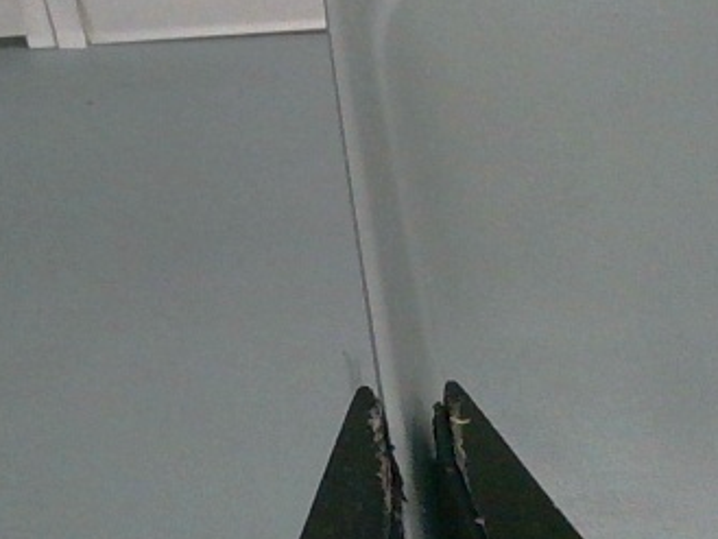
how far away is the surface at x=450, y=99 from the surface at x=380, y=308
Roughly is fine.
Approximately 4 centimeters.
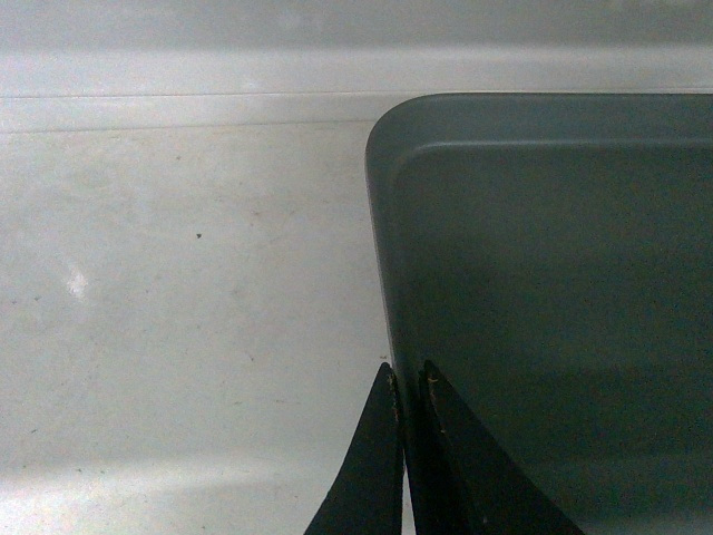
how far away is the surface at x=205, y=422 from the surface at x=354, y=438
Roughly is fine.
Approximately 12 centimeters.
